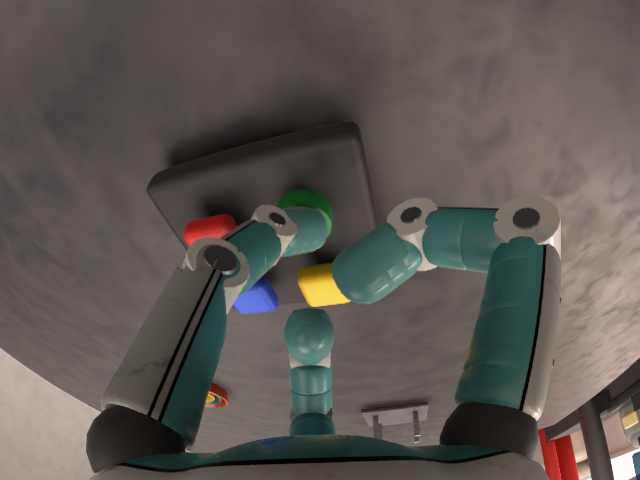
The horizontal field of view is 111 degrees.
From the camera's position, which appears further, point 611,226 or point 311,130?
point 611,226

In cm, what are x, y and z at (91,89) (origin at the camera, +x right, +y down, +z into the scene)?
(-11.7, -7.7, 12.8)

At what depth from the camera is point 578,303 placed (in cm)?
25.6

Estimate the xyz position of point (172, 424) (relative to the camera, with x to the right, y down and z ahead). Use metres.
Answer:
(-0.025, 0.032, 0.047)

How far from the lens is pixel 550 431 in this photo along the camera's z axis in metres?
3.573

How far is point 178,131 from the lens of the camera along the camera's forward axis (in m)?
0.149

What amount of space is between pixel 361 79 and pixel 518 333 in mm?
119

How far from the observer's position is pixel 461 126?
14.4 cm

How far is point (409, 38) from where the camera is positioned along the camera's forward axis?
11.6 centimetres

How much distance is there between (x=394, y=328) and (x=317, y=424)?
17.5 cm

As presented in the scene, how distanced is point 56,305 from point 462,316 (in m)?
0.424

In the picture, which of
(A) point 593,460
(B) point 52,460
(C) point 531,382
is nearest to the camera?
(C) point 531,382

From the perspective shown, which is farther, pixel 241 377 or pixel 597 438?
pixel 597 438

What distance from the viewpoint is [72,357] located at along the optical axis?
0.404 meters

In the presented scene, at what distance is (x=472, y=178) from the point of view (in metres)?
0.165

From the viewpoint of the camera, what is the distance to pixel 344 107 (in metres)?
0.141

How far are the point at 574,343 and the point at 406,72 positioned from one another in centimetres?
40.9

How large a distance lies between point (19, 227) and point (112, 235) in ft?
0.361

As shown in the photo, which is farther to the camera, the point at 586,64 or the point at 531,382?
the point at 586,64

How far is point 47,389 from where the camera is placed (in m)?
4.671

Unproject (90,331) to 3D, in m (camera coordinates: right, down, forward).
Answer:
(-0.278, 0.111, 0.321)

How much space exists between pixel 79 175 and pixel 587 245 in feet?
1.197

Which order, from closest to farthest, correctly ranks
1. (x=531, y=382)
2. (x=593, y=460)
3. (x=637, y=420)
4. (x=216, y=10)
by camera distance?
1. (x=531, y=382)
2. (x=216, y=10)
3. (x=593, y=460)
4. (x=637, y=420)
